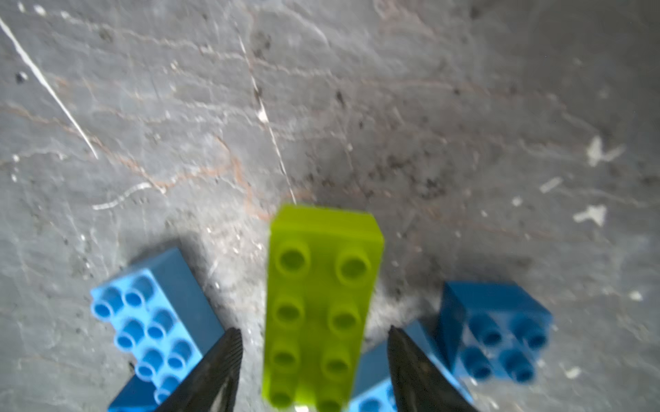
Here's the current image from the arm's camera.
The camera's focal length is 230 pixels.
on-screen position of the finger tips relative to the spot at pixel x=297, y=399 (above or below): above
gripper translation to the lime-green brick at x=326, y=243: 0.2 centimetres right; 5.1 centimetres up; 1.0 centimetres back
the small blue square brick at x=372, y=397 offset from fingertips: 2.4 centimetres right; 3.0 centimetres down; 0.5 centimetres back
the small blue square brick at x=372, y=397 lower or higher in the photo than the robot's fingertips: lower
